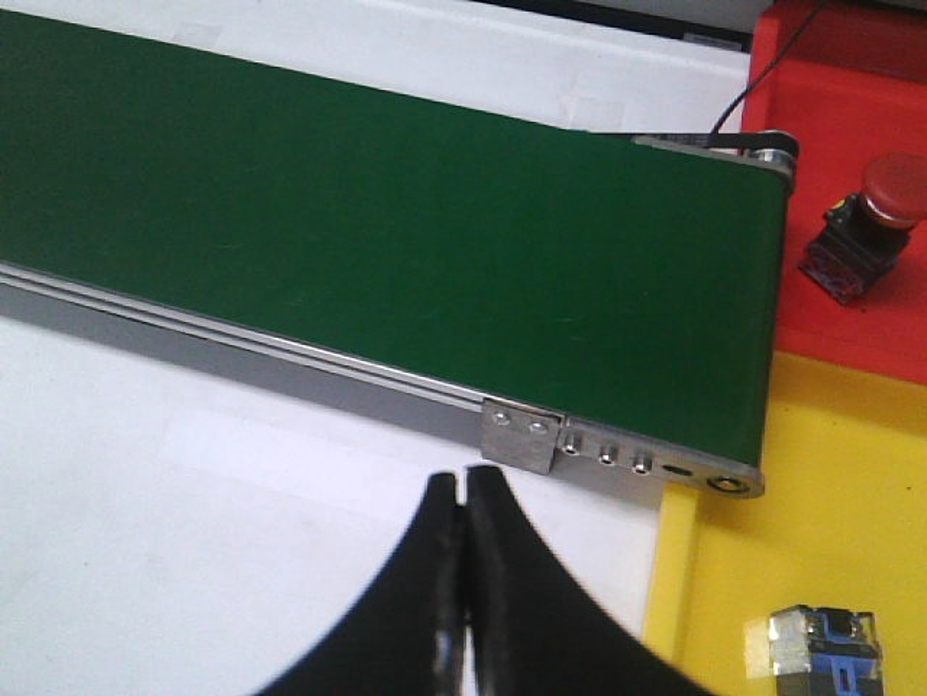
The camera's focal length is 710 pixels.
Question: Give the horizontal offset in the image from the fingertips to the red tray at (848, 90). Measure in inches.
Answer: I'd say 9.6 inches right.

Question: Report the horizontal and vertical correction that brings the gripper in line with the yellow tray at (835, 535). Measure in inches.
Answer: Roughly 6.6 inches right and 5.1 inches down.

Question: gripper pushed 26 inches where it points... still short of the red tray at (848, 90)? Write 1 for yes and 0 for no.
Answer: 0

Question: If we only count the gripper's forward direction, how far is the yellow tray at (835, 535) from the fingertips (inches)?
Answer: Something like 6.7 inches.

